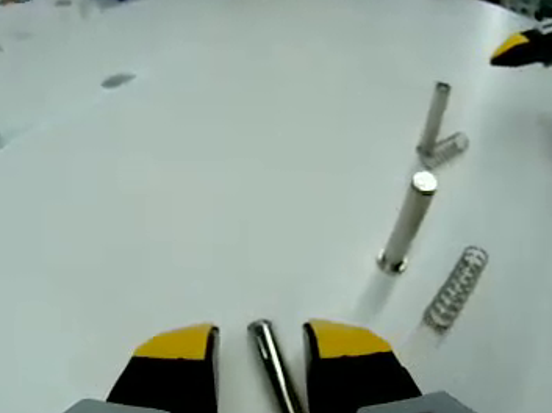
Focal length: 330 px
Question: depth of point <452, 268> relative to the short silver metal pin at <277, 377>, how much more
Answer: 0.04 m

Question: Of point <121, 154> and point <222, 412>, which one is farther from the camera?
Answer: Point <121, 154>

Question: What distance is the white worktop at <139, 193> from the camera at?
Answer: 0.21 m

